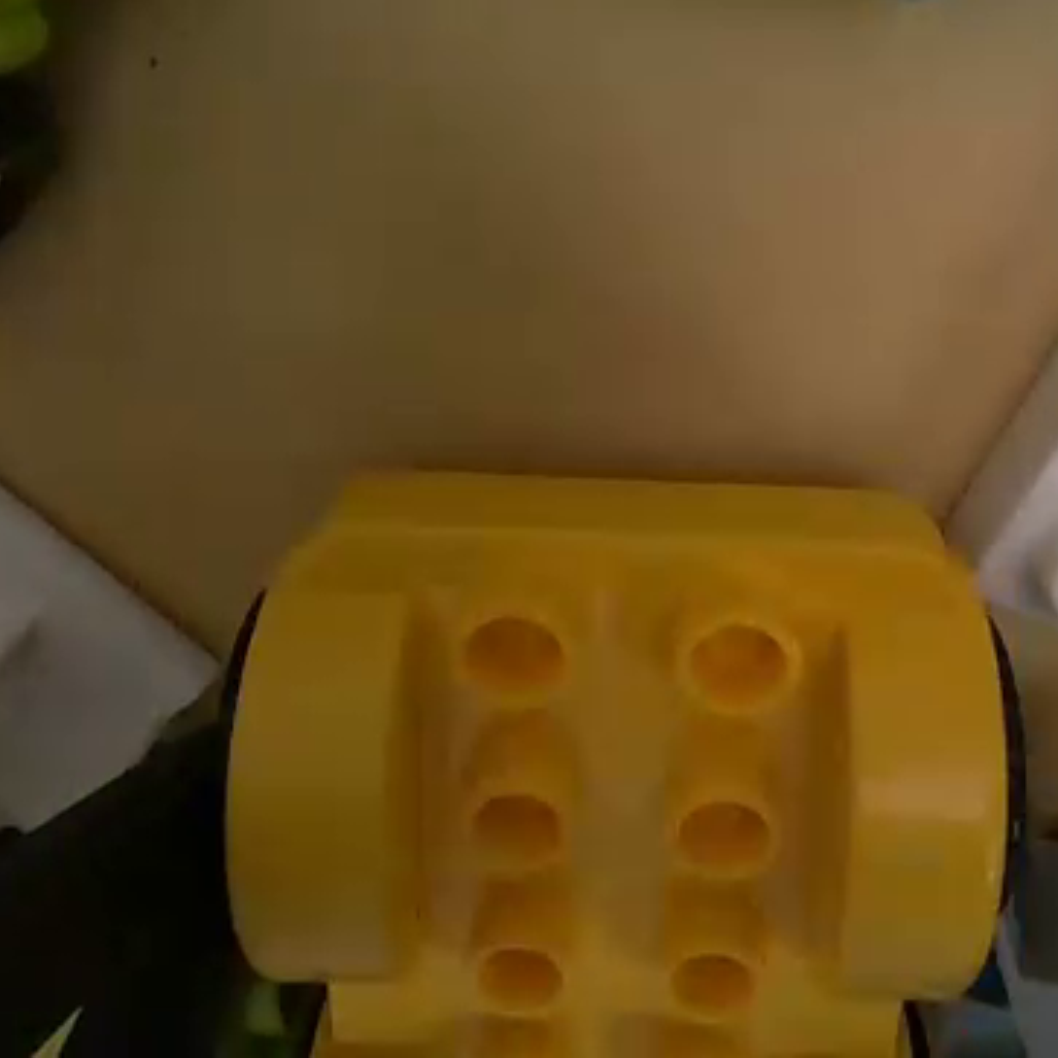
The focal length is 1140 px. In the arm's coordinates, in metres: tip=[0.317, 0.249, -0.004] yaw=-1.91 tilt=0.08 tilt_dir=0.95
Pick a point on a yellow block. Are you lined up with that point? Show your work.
Yellow block: at (619, 622)
Where the gripper would land: (701, 782)
Gap right in the image ≈ -0.005 m
Gap up in the image ≈ 0.021 m
Image right, in the arm's axes = (cos(yaw), sin(yaw)) = (cos(-1.91), sin(-1.91)) = (-0.333, -0.943)
Image up, in the arm's axes = (-sin(yaw), cos(yaw)) = (0.943, -0.333)
Move = gap right × image right + gap up × image up = -0.005 × (-0.333, -0.943) + 0.021 × (0.943, -0.333) = (0.021, -0.002) m
Goal = tip + move = (0.317, 0.249) + (0.021, -0.002) = (0.338, 0.247) m
Length of the move = √(0.021² + (-0.002)²) = 0.021 m
Lined up (within 0.02 m)? 0.021 ≥ 0.02, so no
